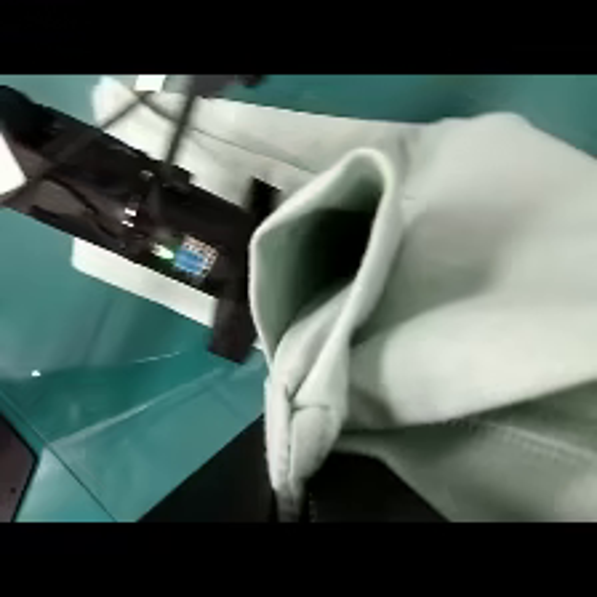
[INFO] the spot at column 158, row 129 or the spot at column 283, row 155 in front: the spot at column 283, row 155
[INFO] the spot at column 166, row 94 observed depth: 57 cm
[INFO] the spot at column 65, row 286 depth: 66 cm
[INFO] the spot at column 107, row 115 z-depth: 61 cm
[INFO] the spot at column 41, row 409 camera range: 69 cm
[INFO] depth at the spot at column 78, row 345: 65 cm
